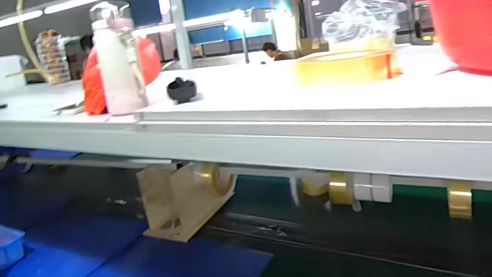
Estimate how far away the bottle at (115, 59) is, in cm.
61.3
